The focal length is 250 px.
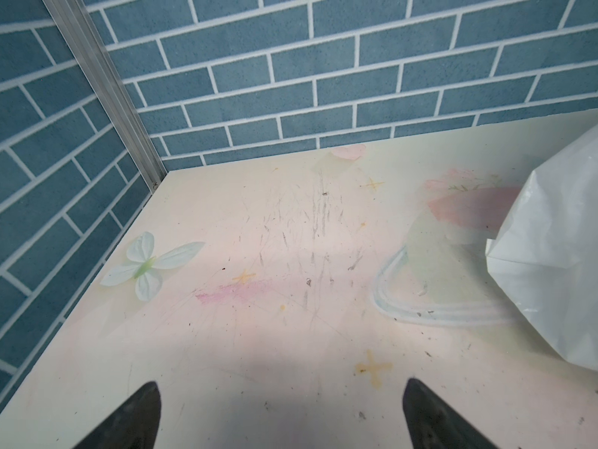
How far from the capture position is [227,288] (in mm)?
234

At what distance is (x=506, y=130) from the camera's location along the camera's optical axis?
1.264ft

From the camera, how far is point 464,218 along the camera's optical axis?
0.880 feet

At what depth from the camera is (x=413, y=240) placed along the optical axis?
254 mm

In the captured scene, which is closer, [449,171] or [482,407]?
[482,407]

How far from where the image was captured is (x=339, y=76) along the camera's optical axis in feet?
1.27

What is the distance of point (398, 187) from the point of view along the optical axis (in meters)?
0.32

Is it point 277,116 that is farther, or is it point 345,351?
point 277,116

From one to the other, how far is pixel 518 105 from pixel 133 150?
24.42 inches

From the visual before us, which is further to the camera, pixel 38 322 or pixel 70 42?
pixel 70 42

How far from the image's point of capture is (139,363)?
7.44 inches

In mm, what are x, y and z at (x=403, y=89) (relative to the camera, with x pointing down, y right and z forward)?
(-185, 152, 400)

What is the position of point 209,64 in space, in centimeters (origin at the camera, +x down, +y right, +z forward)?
(-21.5, -13.1, 37.1)

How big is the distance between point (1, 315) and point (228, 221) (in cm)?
24.8

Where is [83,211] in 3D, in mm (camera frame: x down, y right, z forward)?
(-18, -307, 336)

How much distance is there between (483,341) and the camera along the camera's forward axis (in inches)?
7.07

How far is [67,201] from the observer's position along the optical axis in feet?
1.04

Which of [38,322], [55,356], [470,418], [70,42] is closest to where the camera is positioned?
[470,418]

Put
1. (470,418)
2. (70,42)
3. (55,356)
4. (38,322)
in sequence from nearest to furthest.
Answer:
(470,418) → (55,356) → (38,322) → (70,42)

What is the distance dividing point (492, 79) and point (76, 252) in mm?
624

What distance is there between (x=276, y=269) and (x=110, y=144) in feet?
1.20

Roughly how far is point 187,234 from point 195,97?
0.717 feet

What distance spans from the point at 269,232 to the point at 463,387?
0.677ft
